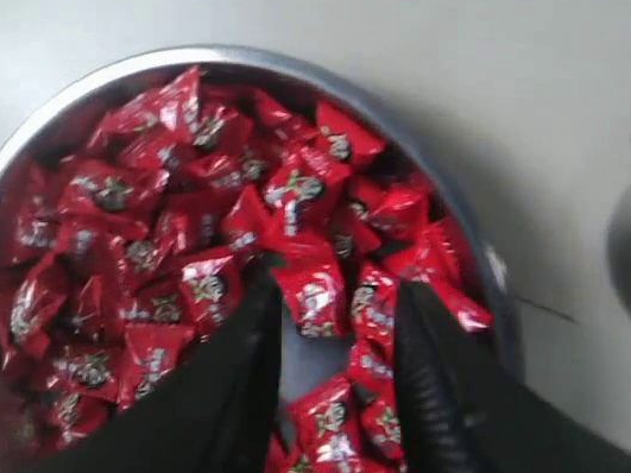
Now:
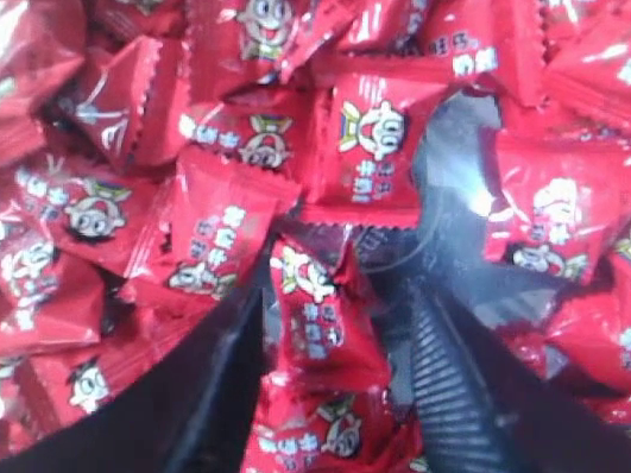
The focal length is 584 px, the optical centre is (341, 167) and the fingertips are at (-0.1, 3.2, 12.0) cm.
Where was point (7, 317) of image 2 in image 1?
[60, 437]
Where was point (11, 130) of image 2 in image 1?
[37, 339]
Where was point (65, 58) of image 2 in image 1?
[58, 298]
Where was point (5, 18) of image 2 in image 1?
[28, 287]
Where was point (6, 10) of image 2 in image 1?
[29, 284]
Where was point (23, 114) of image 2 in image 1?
[39, 330]
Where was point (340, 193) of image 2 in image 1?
[208, 324]
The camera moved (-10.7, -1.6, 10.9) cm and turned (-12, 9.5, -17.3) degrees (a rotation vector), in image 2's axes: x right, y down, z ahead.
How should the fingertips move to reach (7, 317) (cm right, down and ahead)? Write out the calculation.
In image 1: (60, 437)
Lens distortion: small
Corrected for the turn = (60, 437) rotated by (12, -9.5, 17.3) degrees = (-104, 210)
Disparity in x = -104 - 7 = -111 px
Pixels from centre = -104 - 341 = -445 px
Depth = (focal length * move right - pixels from centre * move ahead) / disparity = (584 * (-10.7) - (-445) * 10.9) / (-111) = (-6248.8 - (-4850.5)) / (-111) = -1398.3 / (-111) = 12.6 cm
Right of the camera = (x - centre x) * depth / focal length = (7 - 341) * 12.6 / 584 = -7.2 cm
Down from the camera = (y - centre y) * depth / focal length = (317 - 167) * 12.6 / 584 = 3.2 cm
From the fingertips = (right, down, depth) - fingertips = (-7.2, 3.2, 12.6) - (-0.1, 3.2, 12.0) = (-7.1, 0.0, 0.6) cm
Would closing now pinch that exact spot? no
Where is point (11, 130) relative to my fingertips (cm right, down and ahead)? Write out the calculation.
In image 1: (37, 339)
Lens distortion: small
Corrected for the turn = (37, 339) rotated by (12, -9.5, 17.3) degrees = (-112, 105)
Disparity in x = -112 - 11 = -123 px
Pixels from centre = -112 - 341 = -453 px
Depth = (focal length * move right - pixels from centre * move ahead) / disparity = (584 * (-10.7) - (-453) * 10.9) / (-123) = (-6248.8 - (-4937.7)) / (-123) = -1311.1 / (-123) = 10.7 cm
Right of the camera = (x - centre x) * depth / focal length = (11 - 341) * 10.7 / 584 = -6.0 cm
Down from the camera = (y - centre y) * depth / focal length = (130 - 167) * 10.7 / 584 = -0.7 cm
From the fingertips = (right, down, depth) - fingertips = (-6.0, -0.7, 10.7) - (-0.1, 3.2, 12.0) = (-5.9, -3.9, -1.3) cm
Would closing now pinch that exact spot? no
